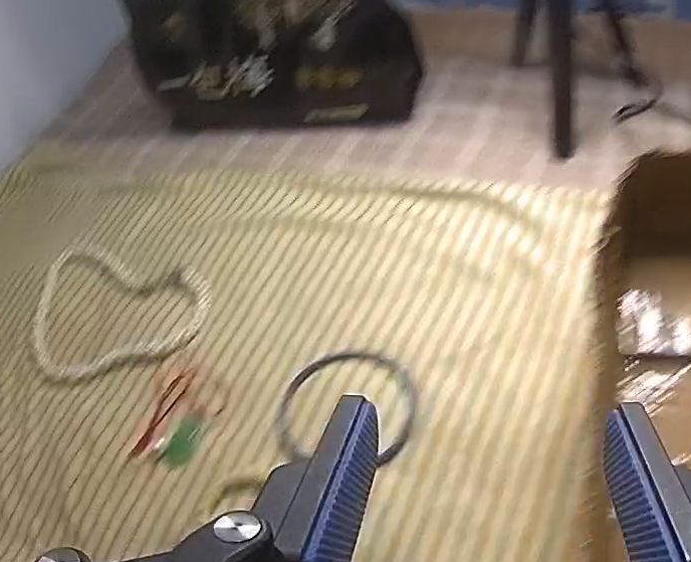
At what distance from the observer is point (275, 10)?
0.433 metres

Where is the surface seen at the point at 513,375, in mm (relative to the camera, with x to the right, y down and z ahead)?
(82, 48, 297)

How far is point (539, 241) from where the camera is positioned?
34.6 cm

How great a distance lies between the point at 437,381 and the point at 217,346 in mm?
135

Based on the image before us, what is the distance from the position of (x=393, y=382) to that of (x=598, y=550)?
13.7 cm

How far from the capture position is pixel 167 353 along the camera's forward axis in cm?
36.9

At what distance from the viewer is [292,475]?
0.097 m

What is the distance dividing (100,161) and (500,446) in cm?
44.5

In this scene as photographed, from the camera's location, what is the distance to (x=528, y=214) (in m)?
0.358

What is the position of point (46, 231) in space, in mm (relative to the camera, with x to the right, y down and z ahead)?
(-259, -38, 487)

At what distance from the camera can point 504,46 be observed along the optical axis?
51.0cm

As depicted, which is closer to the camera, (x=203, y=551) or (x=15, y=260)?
(x=203, y=551)

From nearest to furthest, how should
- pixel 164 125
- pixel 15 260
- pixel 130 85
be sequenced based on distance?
pixel 15 260 → pixel 164 125 → pixel 130 85

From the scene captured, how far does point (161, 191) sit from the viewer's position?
47.2 centimetres

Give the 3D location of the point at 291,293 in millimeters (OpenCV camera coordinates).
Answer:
(-33, 7, 377)

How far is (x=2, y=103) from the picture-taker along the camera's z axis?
57.8cm

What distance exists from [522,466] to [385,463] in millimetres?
65

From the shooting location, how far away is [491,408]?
289mm

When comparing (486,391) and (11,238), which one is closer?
(486,391)

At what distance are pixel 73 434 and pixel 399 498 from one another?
0.206 m

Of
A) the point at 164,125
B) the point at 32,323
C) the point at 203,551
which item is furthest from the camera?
the point at 164,125

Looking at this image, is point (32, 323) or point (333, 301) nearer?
point (333, 301)

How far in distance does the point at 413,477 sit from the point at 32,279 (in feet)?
1.116
